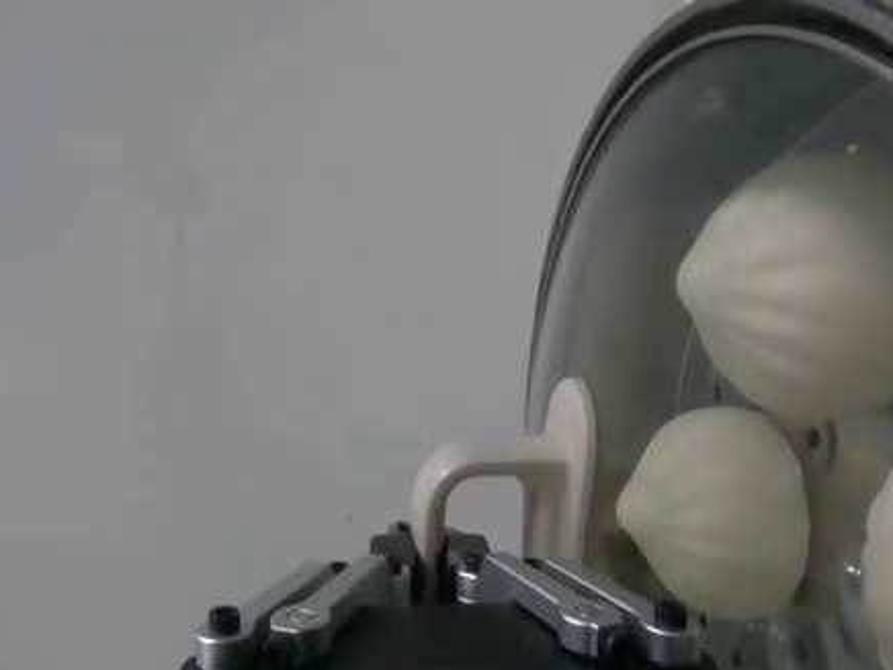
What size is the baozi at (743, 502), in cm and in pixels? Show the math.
Actual size: about 6.3 cm
Edge pixels: (654, 568), (798, 462)
Apparent size = sqrt((798 - 654)^2 + (568 - 462)^2) = 179 px
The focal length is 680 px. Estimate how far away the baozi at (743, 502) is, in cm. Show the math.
Depth = focal length * actual size / apparent size = 680 * 6.3 / 179 = 23.9 cm
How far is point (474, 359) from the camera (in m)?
0.53
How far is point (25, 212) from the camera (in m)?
0.51
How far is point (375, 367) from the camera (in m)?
0.53
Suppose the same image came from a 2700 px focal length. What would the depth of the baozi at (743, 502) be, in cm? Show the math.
Depth = focal length * actual size / apparent size = 2700 * 6.3 / 179 = 95.0 cm
